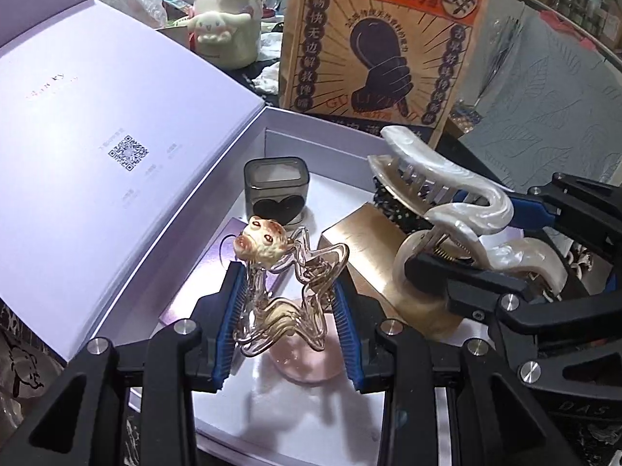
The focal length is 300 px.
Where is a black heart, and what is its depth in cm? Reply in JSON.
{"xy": [285, 210], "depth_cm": 20.2}
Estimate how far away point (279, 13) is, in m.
0.575
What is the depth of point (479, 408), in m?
0.043
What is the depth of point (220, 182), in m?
0.196
